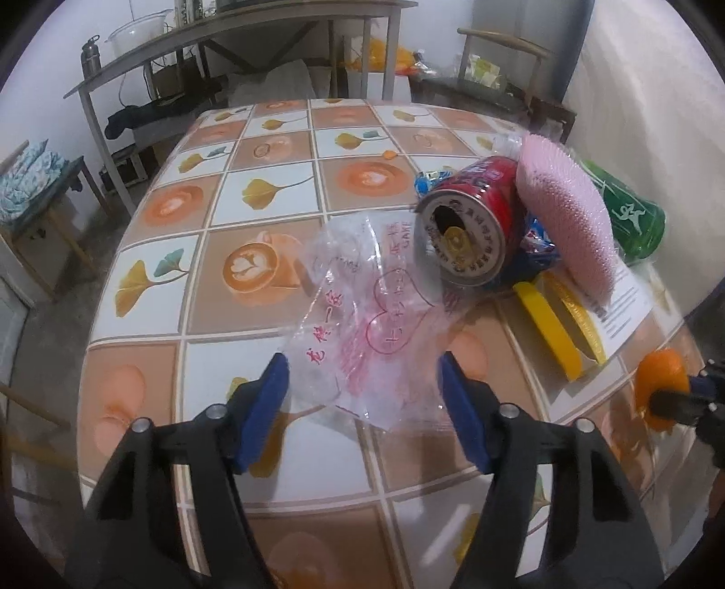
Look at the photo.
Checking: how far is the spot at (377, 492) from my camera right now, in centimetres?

10.4

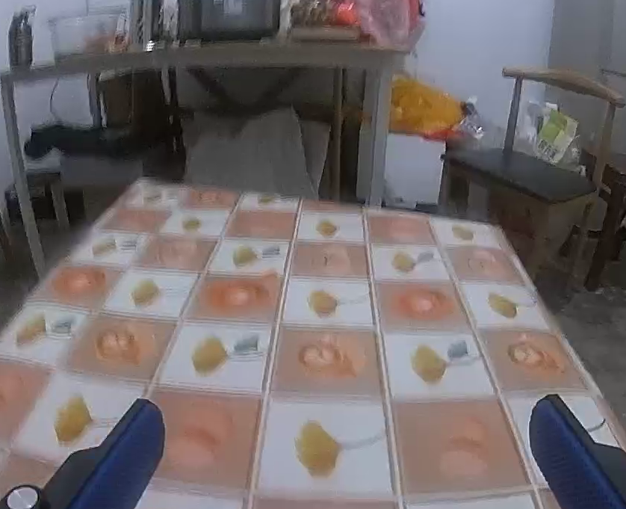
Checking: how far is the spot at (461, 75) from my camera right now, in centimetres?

217.3

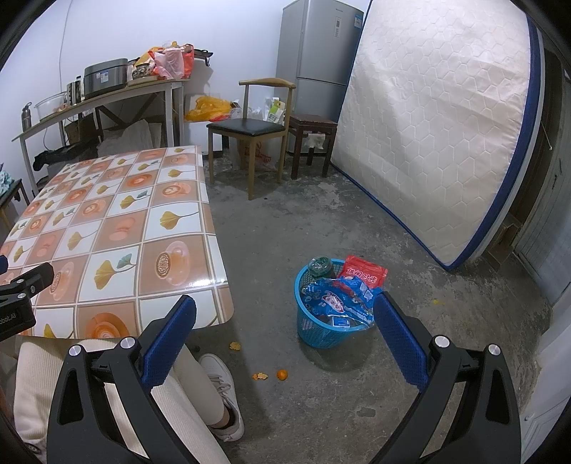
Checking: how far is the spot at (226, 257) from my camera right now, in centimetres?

92.6

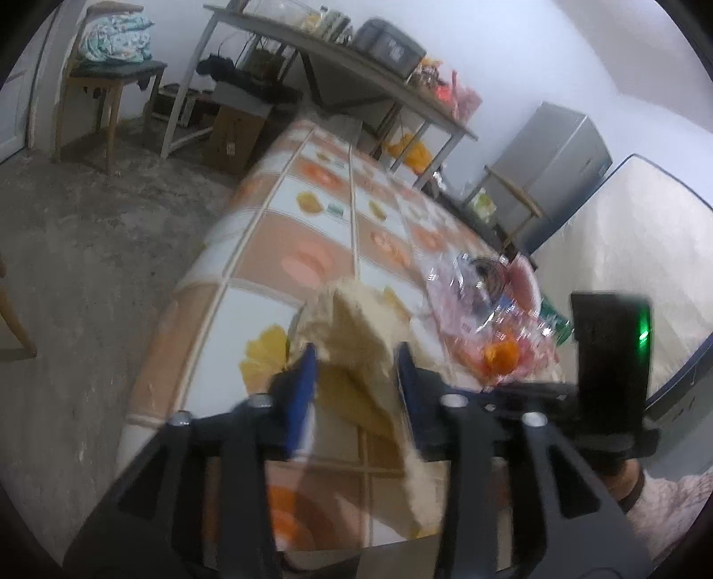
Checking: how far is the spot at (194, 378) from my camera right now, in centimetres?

10.7

